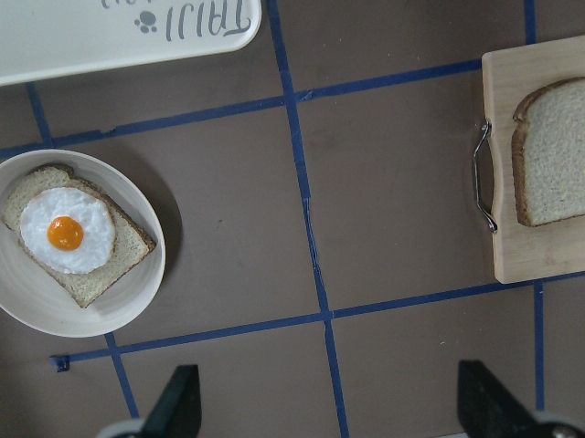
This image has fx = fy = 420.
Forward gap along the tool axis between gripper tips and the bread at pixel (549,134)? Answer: approximately 10.0 in
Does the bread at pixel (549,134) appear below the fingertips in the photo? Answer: no
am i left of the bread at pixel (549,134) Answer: yes
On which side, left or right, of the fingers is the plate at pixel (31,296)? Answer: left
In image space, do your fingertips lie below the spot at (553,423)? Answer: no
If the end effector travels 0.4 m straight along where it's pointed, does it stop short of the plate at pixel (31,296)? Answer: no
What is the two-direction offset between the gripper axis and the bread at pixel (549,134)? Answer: right: 9.1 in; up: 4.6 in
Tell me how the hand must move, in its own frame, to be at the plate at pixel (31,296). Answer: left: 11.7 in; down: 2.0 in; forward: 11.5 in
